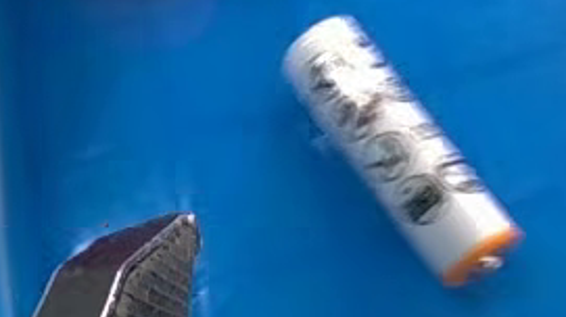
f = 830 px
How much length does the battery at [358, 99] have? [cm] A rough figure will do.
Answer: 5 cm
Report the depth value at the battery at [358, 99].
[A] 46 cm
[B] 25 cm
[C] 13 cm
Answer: C
